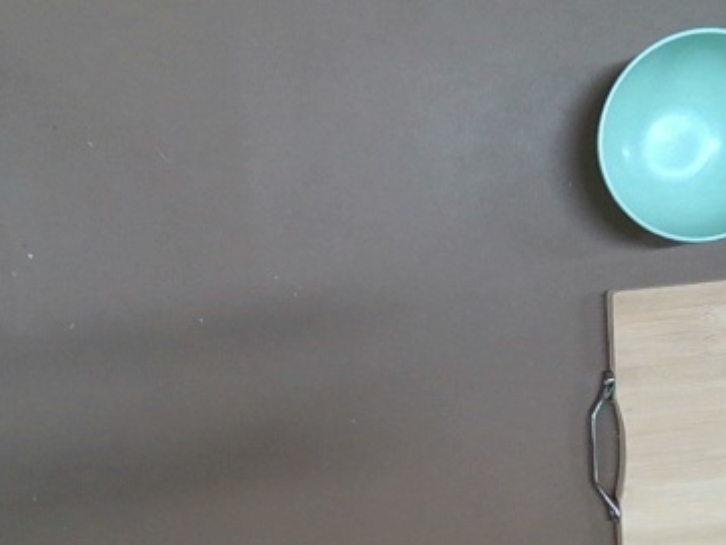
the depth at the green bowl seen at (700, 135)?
542 millimetres
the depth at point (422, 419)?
576 millimetres
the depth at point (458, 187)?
563 millimetres
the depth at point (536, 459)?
575 millimetres
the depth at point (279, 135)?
565 millimetres
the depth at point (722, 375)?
554 millimetres
